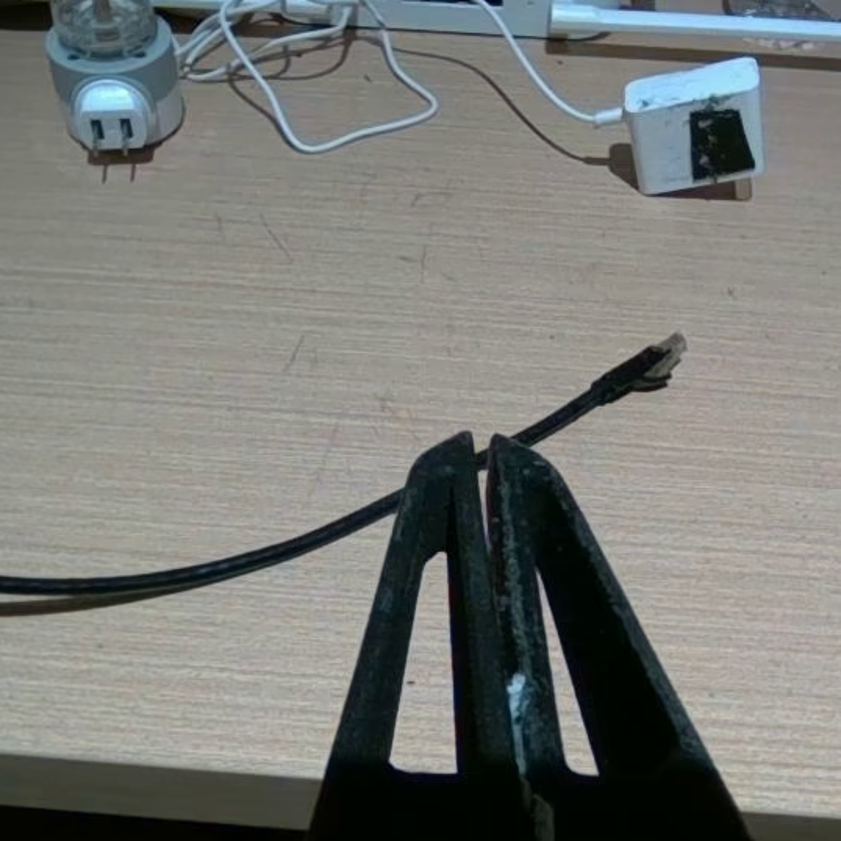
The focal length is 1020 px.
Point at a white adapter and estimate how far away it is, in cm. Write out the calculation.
Location: (687, 108)
Endpoints: (687, 71), (705, 183)
Size in the image = sqrt((705 - 687)^2 + (183 - 71)^2) = 113 px
Actual size: about 5.0 cm
Depth = focal length * actual size / size in the image = 1020 * 5.0 / 113 = 45.1 cm
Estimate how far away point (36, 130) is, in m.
0.49
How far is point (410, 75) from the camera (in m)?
0.54
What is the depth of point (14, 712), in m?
0.30
